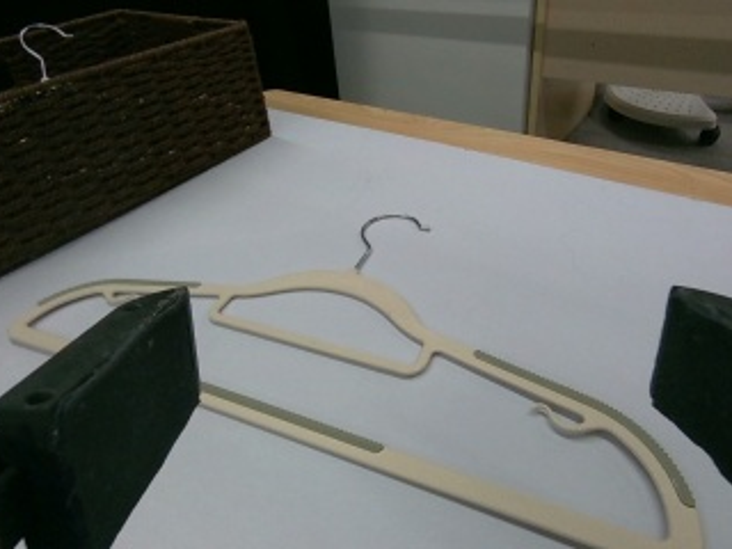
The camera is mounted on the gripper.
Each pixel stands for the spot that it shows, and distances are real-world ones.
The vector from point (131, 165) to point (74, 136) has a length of 5.2 cm.
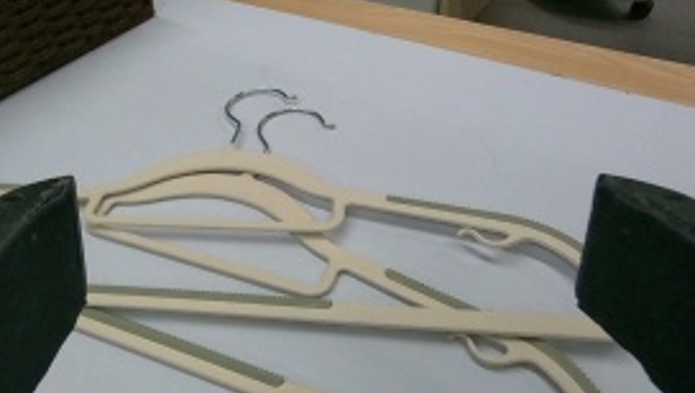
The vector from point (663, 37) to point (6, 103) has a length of 175.6 cm.
